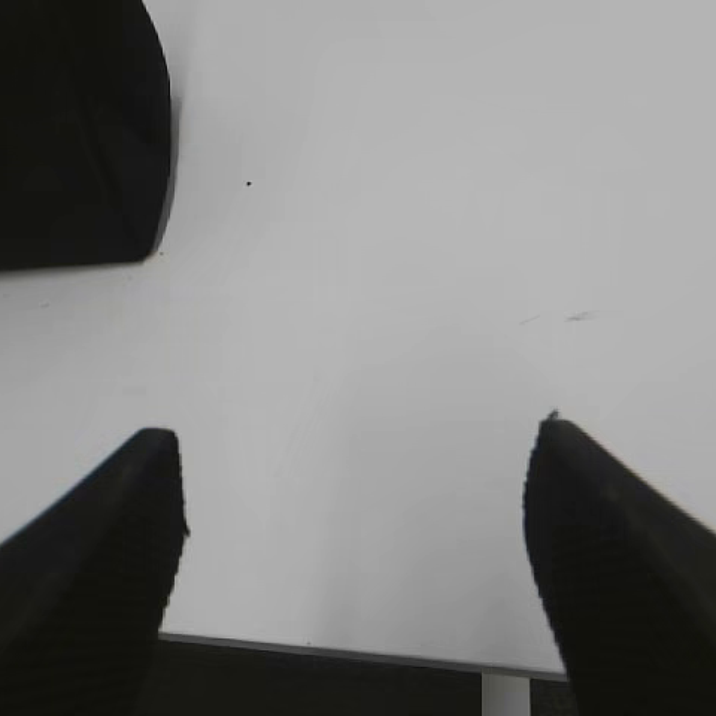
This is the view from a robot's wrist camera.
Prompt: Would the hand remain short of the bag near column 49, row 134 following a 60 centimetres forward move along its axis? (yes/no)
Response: no

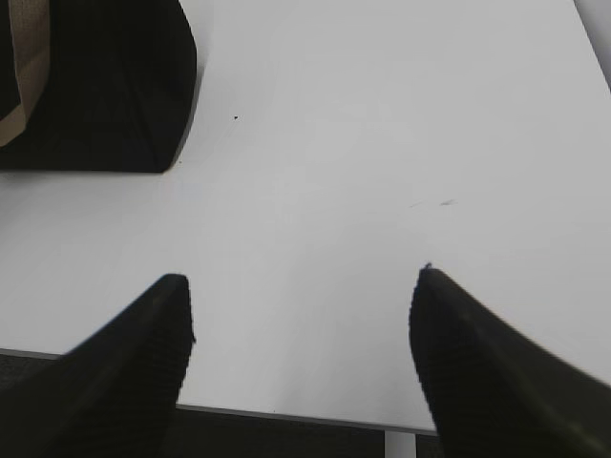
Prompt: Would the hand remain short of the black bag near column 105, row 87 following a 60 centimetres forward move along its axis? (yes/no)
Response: no

